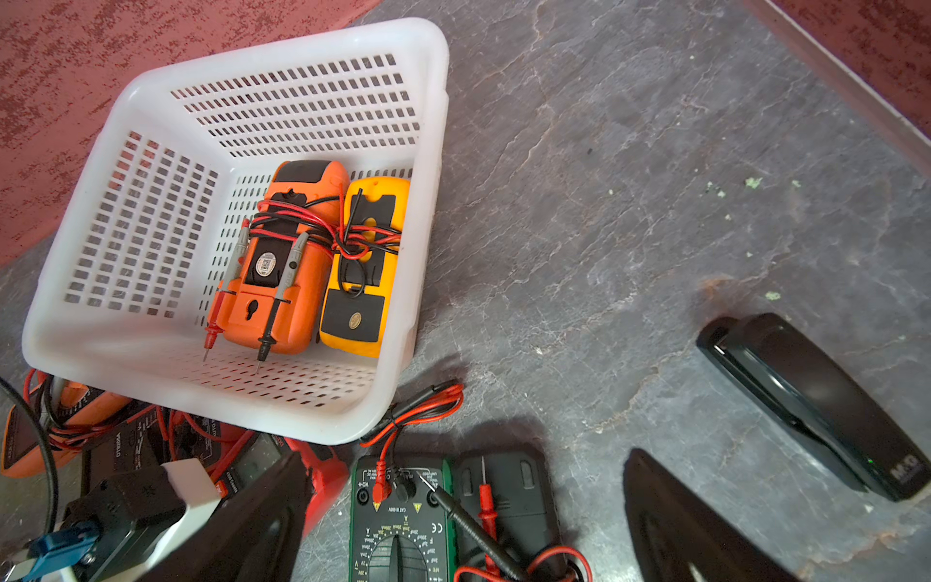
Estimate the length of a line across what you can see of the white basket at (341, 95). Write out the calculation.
Actual size ≈ 26.4 cm
Edge pixels: (199, 414), (296, 38)
Apparent size = √((296 - 199)² + (414 - 38)²) = 388 px
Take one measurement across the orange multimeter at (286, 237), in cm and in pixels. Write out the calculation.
Actual size ≈ 16.3 cm
Edge pixels: (261, 345), (305, 160)
Apparent size = √((305 - 261)² + (345 - 160)²) = 190 px
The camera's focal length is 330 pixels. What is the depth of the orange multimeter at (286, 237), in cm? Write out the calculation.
Distance = focal length · actual size / apparent size = 330 · 16.3 / 190 = 28.3 cm
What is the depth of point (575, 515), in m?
0.225
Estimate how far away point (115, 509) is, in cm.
15.4
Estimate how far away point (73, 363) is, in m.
0.244
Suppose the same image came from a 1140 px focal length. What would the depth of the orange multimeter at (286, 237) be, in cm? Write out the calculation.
Distance = focal length · actual size / apparent size = 1140 · 16.3 / 190 = 97.8 cm
